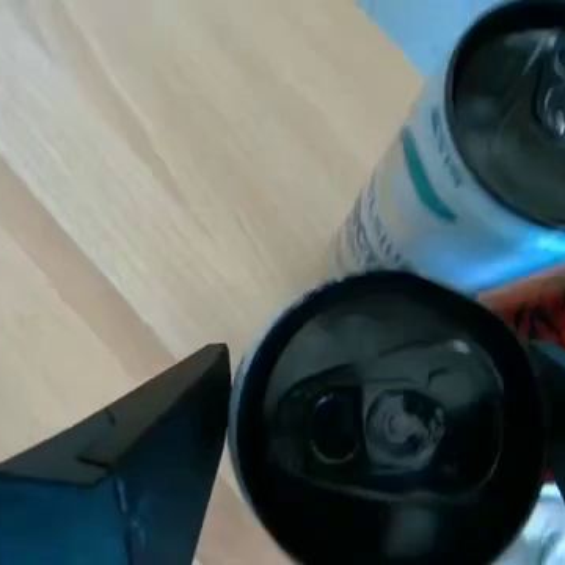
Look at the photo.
Based on the wrist camera, what up or down move of the end effector aligns it with the can @ (528,165) in cm? Positive means down. -4.2
I need to line up with the can @ (528,165). How far sideways in cm? Positive means left. -2.8
How close are the fingertips to the black lid @ (388,426), distance-wise in cm? 2.3
